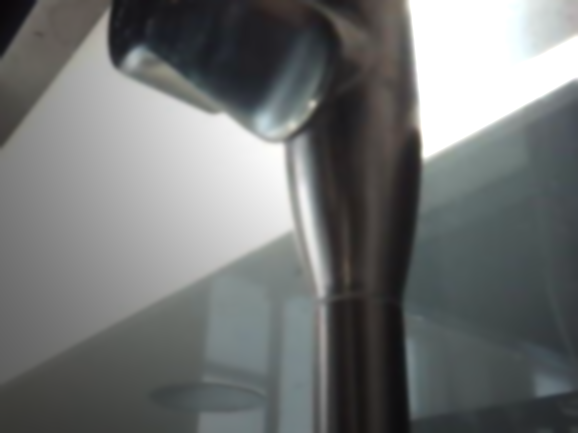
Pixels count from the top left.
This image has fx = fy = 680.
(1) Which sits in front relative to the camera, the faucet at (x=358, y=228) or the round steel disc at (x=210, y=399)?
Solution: Looks like the faucet.
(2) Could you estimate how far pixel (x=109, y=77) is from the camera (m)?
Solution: It's about 0.321m away.
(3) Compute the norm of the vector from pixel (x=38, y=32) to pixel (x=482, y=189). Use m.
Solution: Close to 0.191m.
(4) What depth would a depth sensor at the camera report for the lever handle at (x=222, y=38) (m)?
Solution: Estimated at 0.163m.
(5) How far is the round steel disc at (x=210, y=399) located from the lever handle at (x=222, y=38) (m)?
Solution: Roughly 0.263m in a straight line.
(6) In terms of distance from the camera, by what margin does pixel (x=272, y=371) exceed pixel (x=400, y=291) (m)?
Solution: 0.164m behind.
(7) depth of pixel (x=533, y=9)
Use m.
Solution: The camera is 0.242m from pixel (x=533, y=9).
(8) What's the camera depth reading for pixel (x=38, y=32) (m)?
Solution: About 0.284m from the camera.
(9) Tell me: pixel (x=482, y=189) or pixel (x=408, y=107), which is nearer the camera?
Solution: Looks like pixel (x=408, y=107).
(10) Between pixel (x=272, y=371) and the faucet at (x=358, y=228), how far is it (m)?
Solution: 0.183m or so.
